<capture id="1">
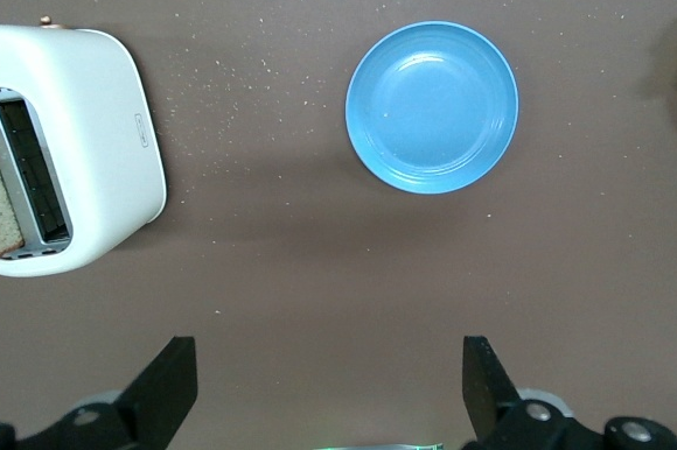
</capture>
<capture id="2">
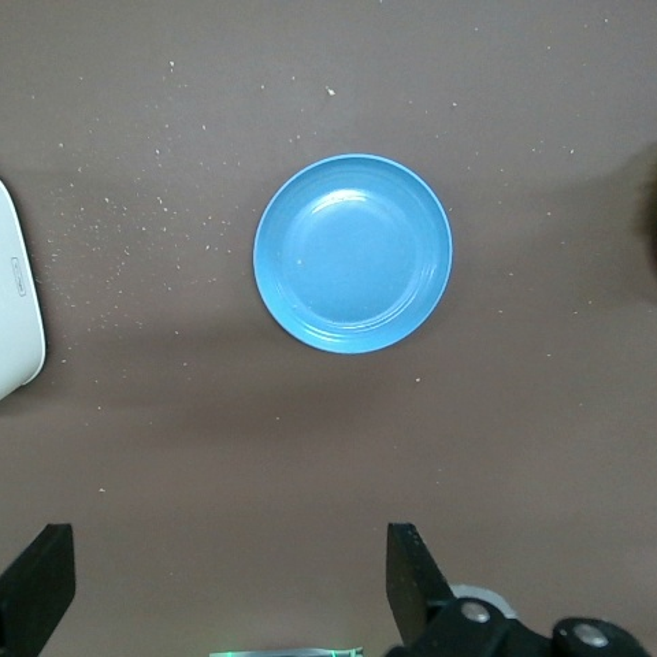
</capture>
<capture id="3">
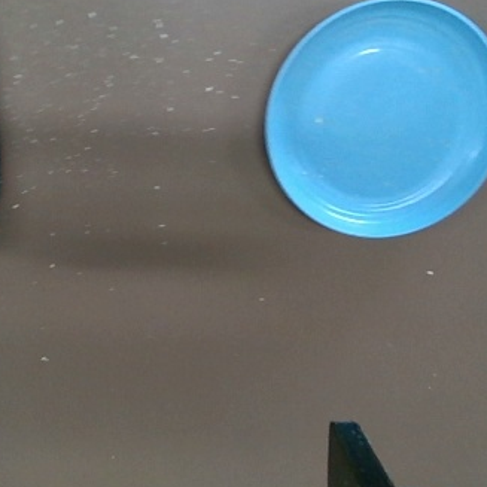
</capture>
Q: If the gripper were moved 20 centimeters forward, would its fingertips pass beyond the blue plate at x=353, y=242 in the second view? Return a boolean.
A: False
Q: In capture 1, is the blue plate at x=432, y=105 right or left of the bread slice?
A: right
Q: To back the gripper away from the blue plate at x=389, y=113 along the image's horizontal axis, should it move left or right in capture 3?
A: left
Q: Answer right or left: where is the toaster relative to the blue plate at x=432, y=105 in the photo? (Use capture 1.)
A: left
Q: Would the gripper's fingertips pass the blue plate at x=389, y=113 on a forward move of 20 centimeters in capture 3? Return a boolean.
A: False
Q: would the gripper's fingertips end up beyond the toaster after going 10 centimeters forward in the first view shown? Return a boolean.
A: False
